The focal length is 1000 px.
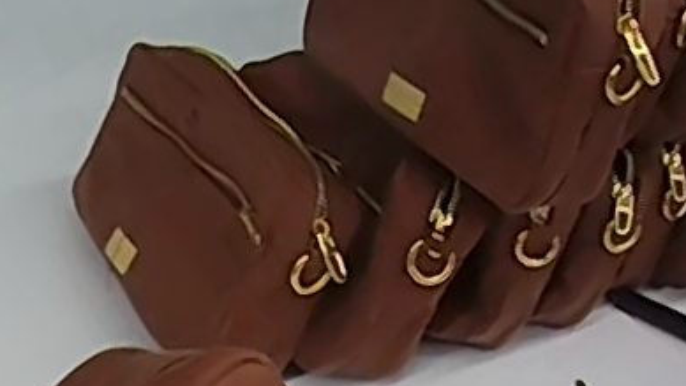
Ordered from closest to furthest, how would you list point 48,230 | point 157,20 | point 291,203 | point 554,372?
point 291,203 < point 554,372 < point 48,230 < point 157,20

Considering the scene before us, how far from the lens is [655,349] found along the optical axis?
57.0 centimetres

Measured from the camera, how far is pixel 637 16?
1.369ft

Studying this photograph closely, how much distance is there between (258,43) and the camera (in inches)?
33.66

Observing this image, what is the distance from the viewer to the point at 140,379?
0.811 feet

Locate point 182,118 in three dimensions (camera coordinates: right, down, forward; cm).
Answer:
(-8.5, -4.0, 53.8)

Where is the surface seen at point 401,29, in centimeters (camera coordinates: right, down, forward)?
(2.9, -8.3, 50.1)

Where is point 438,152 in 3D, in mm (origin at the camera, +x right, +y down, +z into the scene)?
(46, -20, 483)

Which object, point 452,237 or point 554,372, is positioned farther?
point 554,372

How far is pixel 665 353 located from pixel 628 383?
3.4cm

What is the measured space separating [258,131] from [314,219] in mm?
57

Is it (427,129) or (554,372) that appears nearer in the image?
(427,129)

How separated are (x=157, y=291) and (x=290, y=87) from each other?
0.142 m

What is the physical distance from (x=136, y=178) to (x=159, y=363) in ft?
1.070

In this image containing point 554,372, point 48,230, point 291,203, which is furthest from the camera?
point 48,230

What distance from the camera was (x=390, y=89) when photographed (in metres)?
0.507

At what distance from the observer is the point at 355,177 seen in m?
0.566

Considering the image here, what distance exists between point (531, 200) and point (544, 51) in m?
0.068

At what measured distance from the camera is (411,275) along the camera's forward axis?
0.488 metres

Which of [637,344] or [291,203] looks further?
[637,344]

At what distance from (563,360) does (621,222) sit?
8.9 centimetres

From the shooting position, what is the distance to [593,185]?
1.552ft

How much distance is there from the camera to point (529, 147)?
437mm
